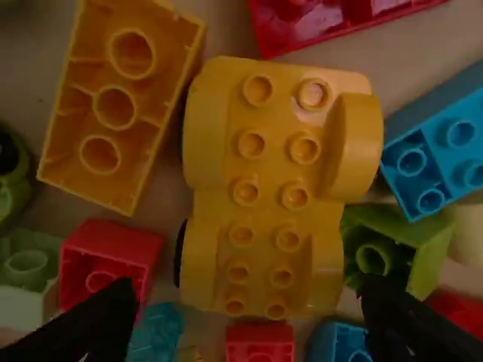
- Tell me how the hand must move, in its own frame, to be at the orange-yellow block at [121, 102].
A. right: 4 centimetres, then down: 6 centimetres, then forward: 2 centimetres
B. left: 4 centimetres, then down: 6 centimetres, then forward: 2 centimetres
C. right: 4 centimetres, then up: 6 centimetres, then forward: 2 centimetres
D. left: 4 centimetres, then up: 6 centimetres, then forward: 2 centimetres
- D
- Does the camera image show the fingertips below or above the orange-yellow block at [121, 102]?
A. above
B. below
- B
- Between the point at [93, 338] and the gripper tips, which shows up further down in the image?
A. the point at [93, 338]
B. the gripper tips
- A
